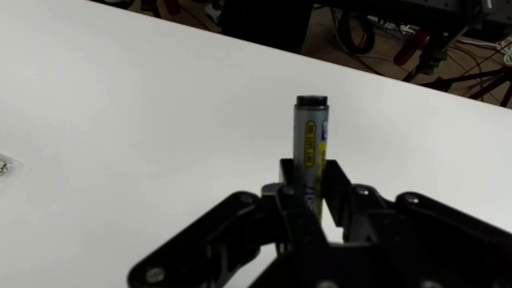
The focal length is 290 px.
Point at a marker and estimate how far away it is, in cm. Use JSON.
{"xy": [312, 107], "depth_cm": 15.4}
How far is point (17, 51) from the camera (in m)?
0.41
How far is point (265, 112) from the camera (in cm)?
39.9
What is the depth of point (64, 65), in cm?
40.3
